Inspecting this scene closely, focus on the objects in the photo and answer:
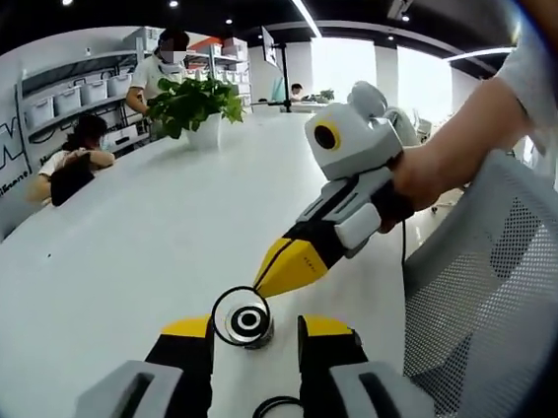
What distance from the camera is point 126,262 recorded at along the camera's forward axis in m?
0.234

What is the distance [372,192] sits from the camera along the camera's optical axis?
0.141 metres

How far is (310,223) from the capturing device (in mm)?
168

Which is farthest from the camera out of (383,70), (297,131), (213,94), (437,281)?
(383,70)

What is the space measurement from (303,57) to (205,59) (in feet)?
8.733

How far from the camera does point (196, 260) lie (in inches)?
9.62

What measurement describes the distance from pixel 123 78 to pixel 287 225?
8.051ft

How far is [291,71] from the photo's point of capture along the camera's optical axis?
177.01 inches

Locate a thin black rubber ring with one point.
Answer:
(225, 308)

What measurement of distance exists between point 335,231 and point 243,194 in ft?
0.906

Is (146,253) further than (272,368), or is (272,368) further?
(146,253)

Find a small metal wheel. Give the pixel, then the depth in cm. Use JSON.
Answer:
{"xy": [246, 323], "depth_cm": 15.3}

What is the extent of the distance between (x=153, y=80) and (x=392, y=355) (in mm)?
1675

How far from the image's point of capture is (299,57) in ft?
14.055

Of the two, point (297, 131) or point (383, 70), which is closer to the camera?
point (297, 131)

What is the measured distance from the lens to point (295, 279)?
0.135 metres

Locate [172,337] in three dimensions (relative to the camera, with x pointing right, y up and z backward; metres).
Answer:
(-0.047, -0.057, -0.071)

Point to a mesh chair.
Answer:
(505, 279)

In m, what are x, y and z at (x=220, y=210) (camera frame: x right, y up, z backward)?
(-0.100, -0.002, -0.346)

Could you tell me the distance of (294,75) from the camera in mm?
4507
